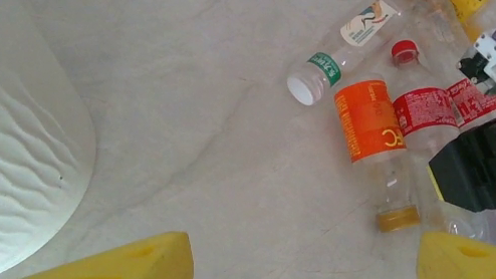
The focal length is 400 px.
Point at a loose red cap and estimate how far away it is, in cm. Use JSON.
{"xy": [405, 51], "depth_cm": 47.6}
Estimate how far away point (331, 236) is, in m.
0.395
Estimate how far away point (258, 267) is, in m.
0.373
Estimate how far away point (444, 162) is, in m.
0.328
